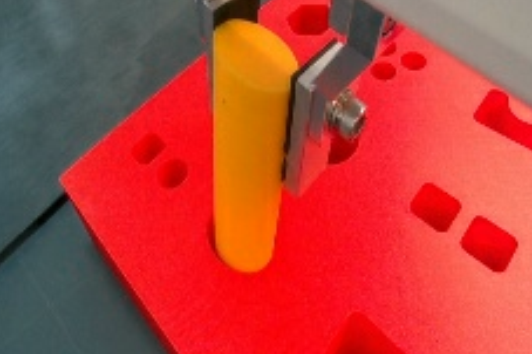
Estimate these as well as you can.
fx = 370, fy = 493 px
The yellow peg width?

Probably around 2.5 cm.

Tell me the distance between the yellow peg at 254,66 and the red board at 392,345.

About 9.6 cm.

